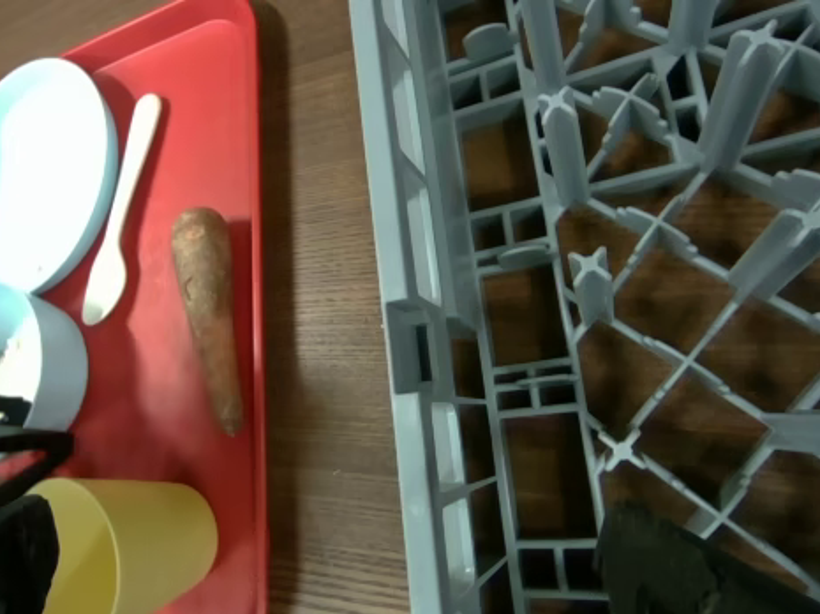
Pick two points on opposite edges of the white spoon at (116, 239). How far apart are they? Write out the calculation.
Real span ≈ 15.5 cm
Edge pixels: (96, 323), (153, 96)
Apparent span = √((153 - 96)² + (323 - 96)²) = 234 px
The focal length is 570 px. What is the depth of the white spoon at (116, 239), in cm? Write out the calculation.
Depth = focal length × real span / apparent span = 570 × 15.5 / 234 = 37.8 cm
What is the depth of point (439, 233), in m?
0.223
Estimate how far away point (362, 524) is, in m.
0.278
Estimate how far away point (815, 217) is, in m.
0.140
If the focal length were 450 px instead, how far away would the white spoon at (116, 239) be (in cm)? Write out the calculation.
Depth = focal length × real span / apparent span = 450 × 15.5 / 234 = 29.8 cm
